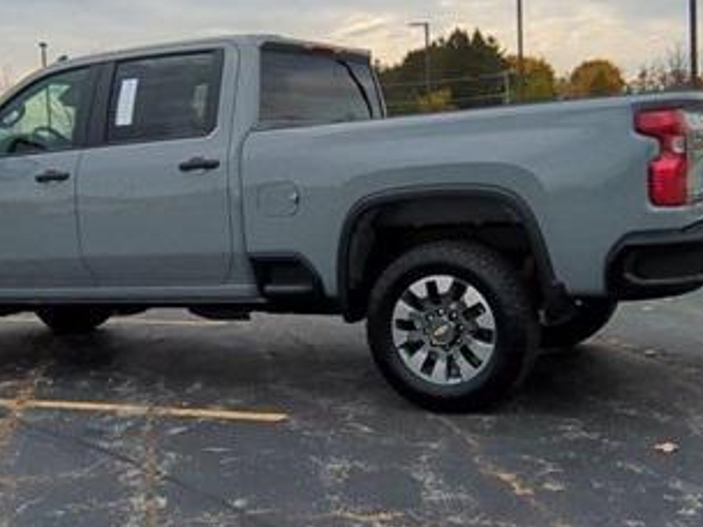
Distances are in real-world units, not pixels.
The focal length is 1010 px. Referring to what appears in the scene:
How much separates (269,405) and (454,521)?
73.0 inches

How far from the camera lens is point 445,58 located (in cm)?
6383

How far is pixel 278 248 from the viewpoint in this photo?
5.26 metres

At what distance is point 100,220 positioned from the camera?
5667 millimetres

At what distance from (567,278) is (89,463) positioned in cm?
236

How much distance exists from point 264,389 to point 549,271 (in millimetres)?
1900

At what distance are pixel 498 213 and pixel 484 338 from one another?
62cm

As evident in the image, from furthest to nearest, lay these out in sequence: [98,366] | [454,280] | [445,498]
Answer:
[98,366] → [454,280] → [445,498]

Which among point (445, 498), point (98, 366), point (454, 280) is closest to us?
point (445, 498)

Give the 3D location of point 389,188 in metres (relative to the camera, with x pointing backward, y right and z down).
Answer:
(-4.92, 0.18, -0.37)

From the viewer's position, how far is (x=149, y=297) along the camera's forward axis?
18.7ft

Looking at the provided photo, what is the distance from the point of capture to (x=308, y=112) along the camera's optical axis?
5.82 metres

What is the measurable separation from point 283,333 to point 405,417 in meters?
2.47

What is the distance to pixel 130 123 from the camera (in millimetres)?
5679

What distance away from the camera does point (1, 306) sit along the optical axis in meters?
6.21

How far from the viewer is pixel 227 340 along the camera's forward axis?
7.28 m

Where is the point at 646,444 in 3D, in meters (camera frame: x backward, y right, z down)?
(-4.67, 1.33, 0.82)

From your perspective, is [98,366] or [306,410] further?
[98,366]

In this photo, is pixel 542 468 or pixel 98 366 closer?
pixel 542 468

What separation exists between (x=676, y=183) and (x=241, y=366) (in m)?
3.05

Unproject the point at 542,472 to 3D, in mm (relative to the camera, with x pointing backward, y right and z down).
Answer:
(-4314, 796, 876)

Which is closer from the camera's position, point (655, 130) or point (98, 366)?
point (655, 130)

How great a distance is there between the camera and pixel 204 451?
468 centimetres
